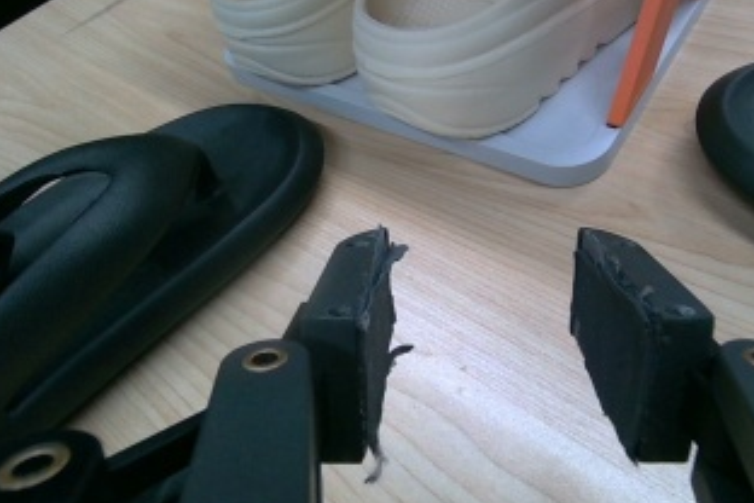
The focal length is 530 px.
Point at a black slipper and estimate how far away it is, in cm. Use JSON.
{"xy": [73, 269], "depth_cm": 17.0}
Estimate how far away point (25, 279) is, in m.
0.166
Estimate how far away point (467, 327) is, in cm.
19.5
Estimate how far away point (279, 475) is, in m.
0.052
